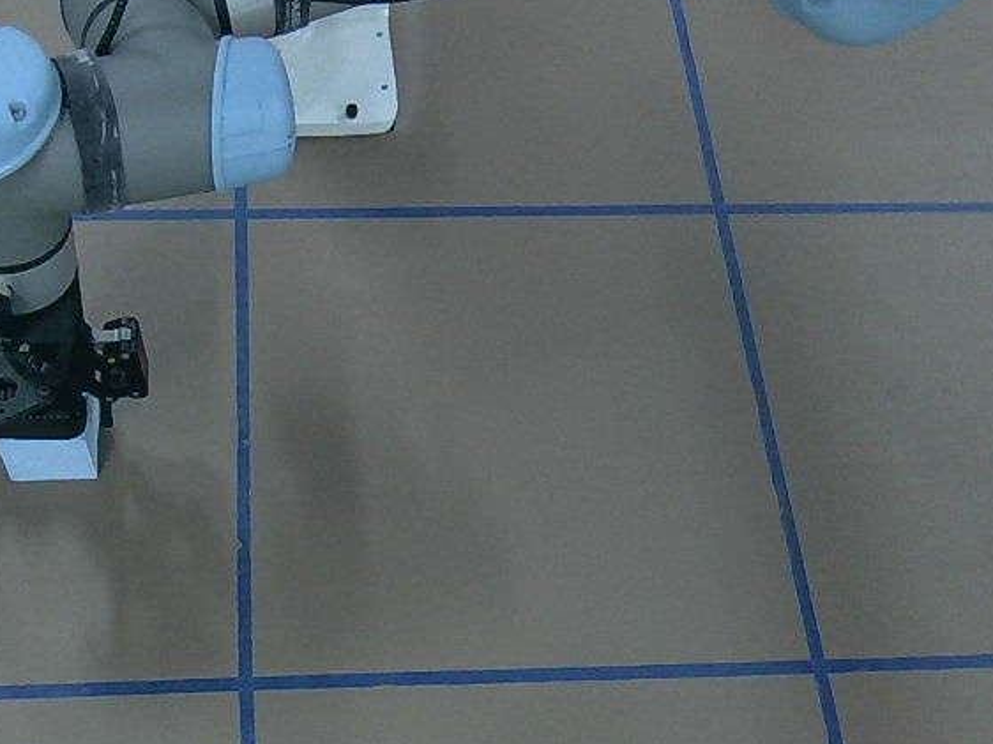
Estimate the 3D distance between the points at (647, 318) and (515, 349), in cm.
11.2
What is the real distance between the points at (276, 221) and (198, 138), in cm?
38.1
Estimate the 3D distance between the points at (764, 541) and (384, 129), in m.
0.463
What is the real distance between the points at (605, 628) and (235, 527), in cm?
27.3
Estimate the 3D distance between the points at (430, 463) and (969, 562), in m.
0.401
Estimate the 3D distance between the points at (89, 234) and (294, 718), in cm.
43.0
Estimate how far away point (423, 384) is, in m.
0.941
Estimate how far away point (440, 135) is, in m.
1.042
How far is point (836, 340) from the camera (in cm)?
97.4
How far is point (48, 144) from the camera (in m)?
0.599
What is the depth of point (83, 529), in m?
0.879
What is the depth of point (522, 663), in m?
0.850
